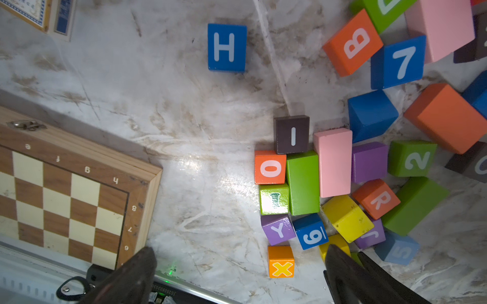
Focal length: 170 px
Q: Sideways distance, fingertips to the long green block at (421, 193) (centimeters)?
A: 17.7 right
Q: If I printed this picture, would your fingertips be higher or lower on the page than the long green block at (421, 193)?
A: lower
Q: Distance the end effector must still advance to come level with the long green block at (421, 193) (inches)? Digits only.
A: 2.8
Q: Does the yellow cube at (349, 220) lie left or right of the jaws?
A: right
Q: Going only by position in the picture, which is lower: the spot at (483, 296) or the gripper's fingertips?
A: the spot at (483, 296)
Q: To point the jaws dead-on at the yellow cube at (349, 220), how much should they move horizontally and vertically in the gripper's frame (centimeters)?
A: 10.2 right / 3.3 down
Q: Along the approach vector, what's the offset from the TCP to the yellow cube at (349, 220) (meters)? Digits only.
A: 0.056
